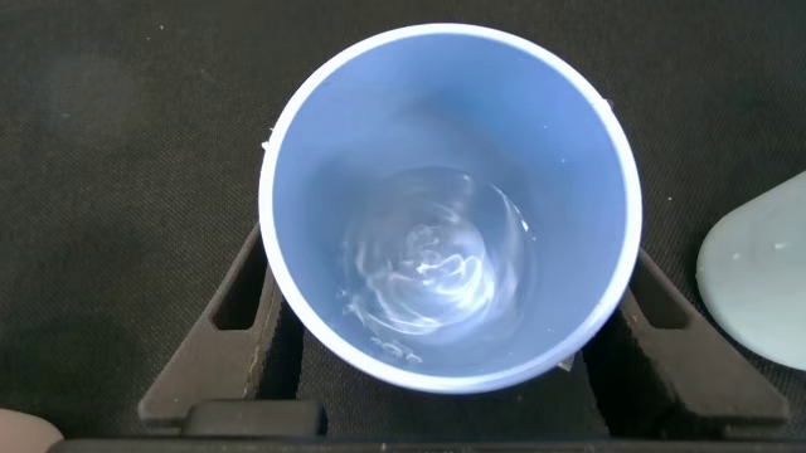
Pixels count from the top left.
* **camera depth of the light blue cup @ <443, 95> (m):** 0.102
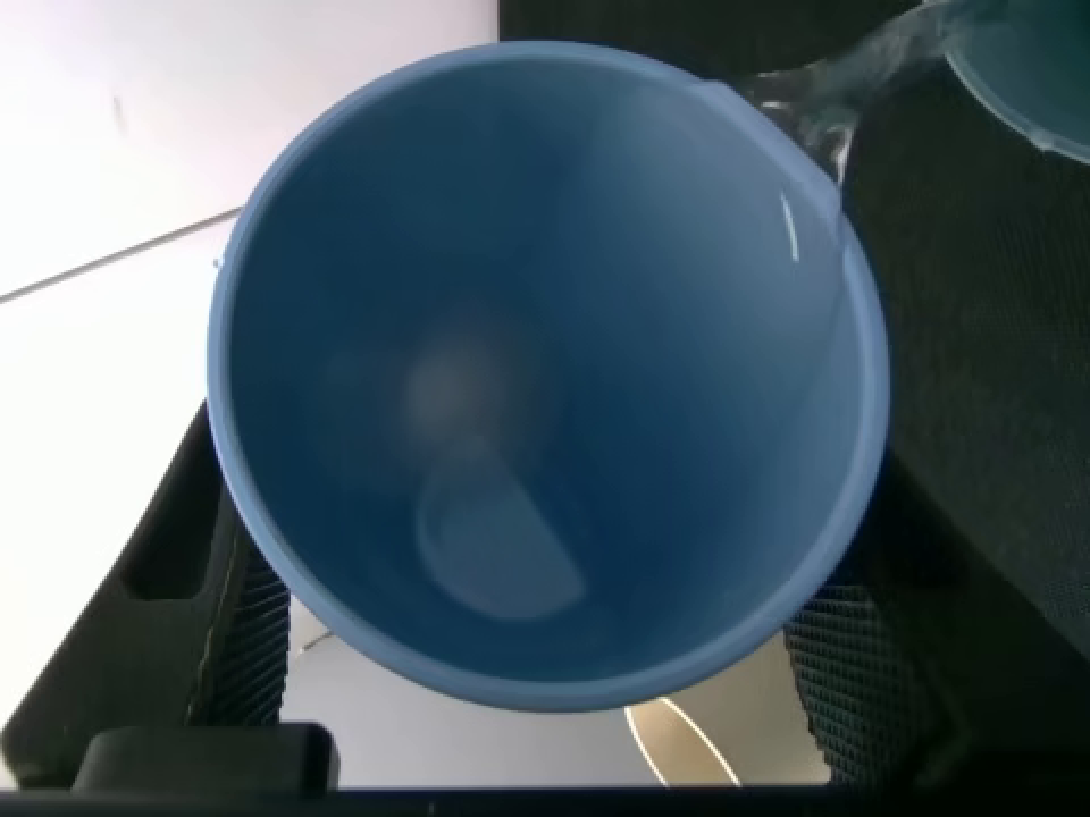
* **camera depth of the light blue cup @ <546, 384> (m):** 0.131
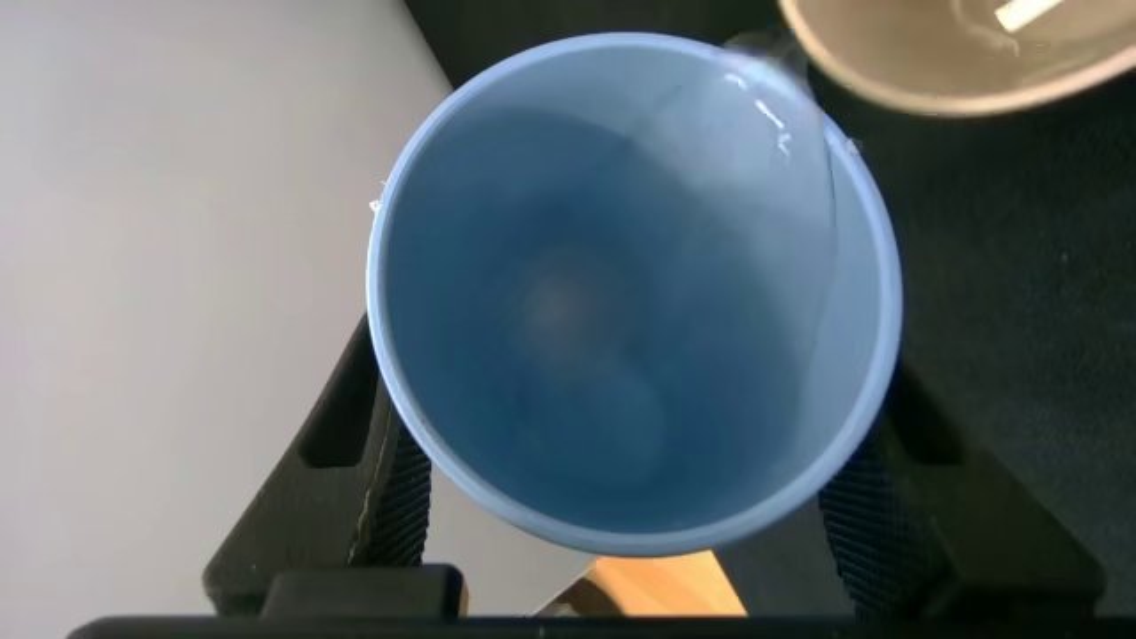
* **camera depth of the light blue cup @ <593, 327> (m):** 0.131
